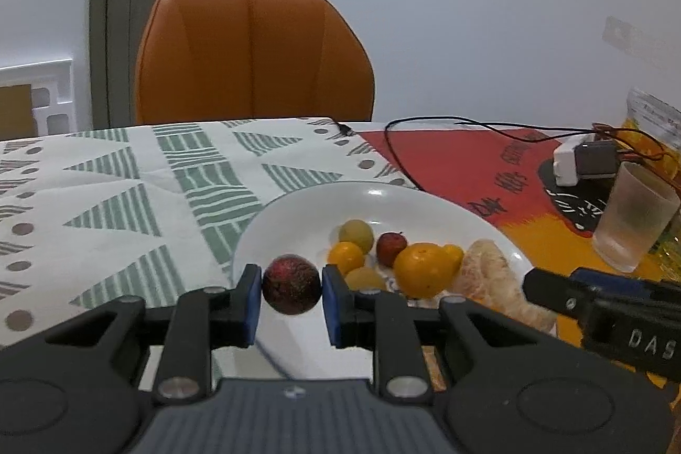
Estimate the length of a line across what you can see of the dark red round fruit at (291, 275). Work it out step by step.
Actual size ≈ 2.2 cm
Opposite edges: (291, 254), (291, 315)
Size in the image = 315 - 254 = 61 px
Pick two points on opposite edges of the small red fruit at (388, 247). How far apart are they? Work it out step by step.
Actual size ≈ 2.6 cm
Opposite edges: (378, 262), (399, 233)
Size in the image = √((399 - 378)² + (262 - 233)²) = 36 px
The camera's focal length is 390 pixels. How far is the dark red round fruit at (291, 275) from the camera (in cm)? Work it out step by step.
Depth = focal length · actual size / size in the image = 390 · 2.2 / 61 = 14.1 cm
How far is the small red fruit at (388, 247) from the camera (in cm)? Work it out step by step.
Depth = focal length · actual size / size in the image = 390 · 2.6 / 36 = 28.2 cm
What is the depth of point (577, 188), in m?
0.470
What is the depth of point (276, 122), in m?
0.485
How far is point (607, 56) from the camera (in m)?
0.534
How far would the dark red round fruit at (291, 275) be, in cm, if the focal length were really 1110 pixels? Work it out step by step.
Depth = focal length · actual size / size in the image = 1110 · 2.2 / 61 = 40.0 cm
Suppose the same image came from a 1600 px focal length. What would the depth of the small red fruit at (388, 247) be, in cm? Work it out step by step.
Depth = focal length · actual size / size in the image = 1600 · 2.6 / 36 = 115.6 cm
